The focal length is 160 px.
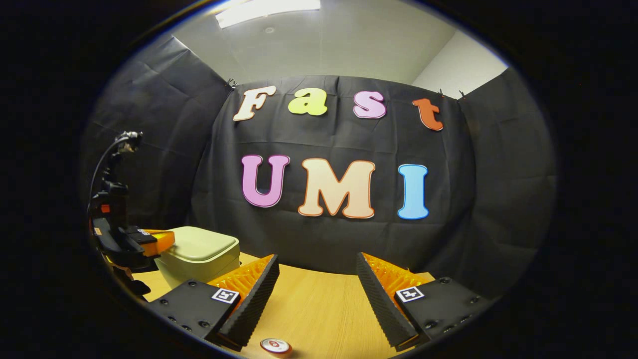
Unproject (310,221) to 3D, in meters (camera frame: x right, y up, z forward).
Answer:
(-0.030, -0.140, 0.779)

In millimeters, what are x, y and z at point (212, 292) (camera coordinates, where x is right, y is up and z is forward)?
(-60, -63, 62)

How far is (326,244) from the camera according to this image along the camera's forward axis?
759mm

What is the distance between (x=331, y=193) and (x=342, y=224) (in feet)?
0.565

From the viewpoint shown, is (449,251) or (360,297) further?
(449,251)

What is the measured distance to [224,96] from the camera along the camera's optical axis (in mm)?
955

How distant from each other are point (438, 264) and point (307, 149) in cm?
102.8

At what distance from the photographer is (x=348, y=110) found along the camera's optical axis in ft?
2.633

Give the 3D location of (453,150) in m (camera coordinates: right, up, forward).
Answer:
(0.798, 0.293, 0.670)

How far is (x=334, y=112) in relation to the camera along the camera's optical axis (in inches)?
31.67

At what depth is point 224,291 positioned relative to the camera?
66 millimetres

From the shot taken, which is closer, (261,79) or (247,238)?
(247,238)

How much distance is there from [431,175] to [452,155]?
23.4 cm

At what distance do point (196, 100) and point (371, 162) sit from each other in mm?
1260

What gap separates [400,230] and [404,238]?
0.056 meters

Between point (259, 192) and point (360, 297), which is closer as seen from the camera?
point (360, 297)

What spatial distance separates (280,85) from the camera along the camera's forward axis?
2.894 feet

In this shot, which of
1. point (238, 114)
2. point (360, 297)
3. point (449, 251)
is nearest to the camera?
point (360, 297)

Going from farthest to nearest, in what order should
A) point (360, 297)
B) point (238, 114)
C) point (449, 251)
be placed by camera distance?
point (238, 114), point (449, 251), point (360, 297)

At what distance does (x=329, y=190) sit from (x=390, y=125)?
52.5cm

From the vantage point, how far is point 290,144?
819mm

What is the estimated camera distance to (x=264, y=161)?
2.724 feet

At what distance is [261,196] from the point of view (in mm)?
816
